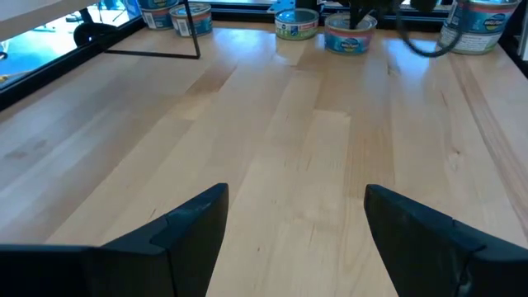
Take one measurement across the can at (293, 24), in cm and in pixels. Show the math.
Actual size ≈ 8.0 cm
Endpoints: (275, 24), (318, 24)
Size in pixels = 318 − 275 = 43 px
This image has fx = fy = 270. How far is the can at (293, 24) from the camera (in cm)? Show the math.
Distance = focal length × actual size ÷ size in pixels = 270 × 8.0 ÷ 43 = 50.2 cm
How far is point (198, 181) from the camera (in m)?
0.263
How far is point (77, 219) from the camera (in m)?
0.236
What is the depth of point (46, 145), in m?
0.311
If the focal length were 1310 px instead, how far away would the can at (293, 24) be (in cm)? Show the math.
Distance = focal length × actual size ÷ size in pixels = 1310 × 8.0 ÷ 43 = 243.7 cm
